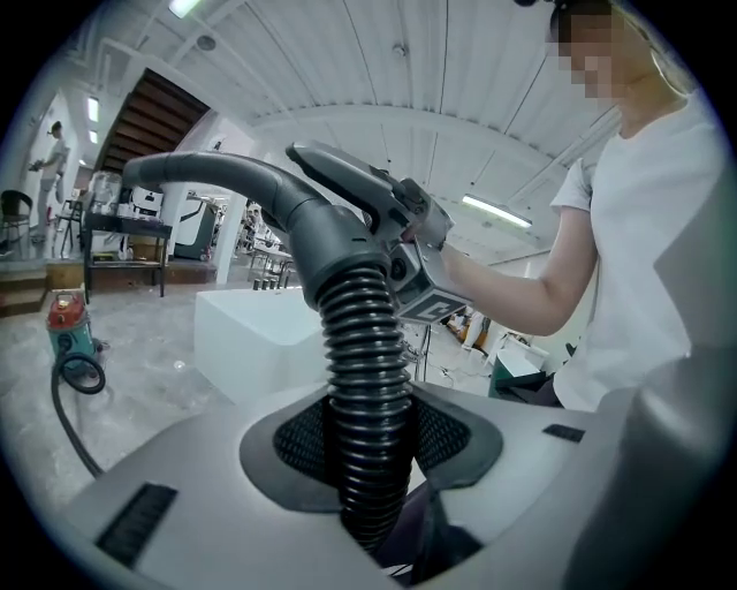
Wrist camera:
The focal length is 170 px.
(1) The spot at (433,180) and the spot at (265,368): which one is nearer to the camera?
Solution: The spot at (265,368)
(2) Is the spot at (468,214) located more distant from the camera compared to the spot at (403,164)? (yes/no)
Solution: Yes
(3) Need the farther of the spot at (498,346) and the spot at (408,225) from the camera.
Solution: The spot at (498,346)
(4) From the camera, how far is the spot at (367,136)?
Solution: 7 ft
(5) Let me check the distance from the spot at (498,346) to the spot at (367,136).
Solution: 14 ft
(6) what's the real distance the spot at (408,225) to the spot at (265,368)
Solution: 3 ft
